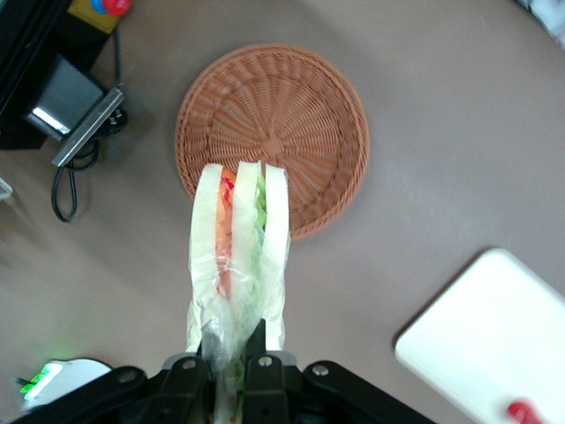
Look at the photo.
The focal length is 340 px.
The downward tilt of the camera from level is 78 deg.
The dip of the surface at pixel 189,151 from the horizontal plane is 58 deg.
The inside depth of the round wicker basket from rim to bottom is 4.5 centimeters.
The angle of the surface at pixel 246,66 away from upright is 35 deg.
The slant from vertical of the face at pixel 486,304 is 90 deg.
